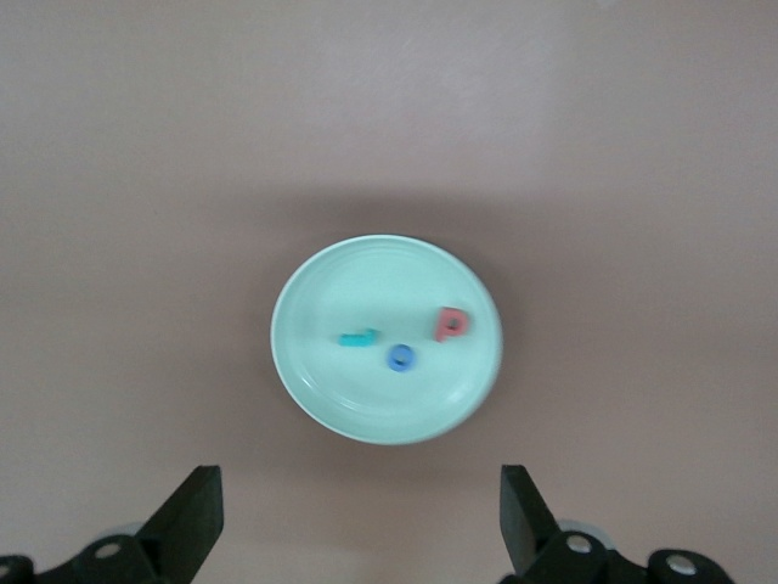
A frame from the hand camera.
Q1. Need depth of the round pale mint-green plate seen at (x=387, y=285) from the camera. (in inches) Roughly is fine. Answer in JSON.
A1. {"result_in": 16}

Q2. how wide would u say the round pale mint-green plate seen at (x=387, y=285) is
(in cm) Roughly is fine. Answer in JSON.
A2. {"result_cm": 20}

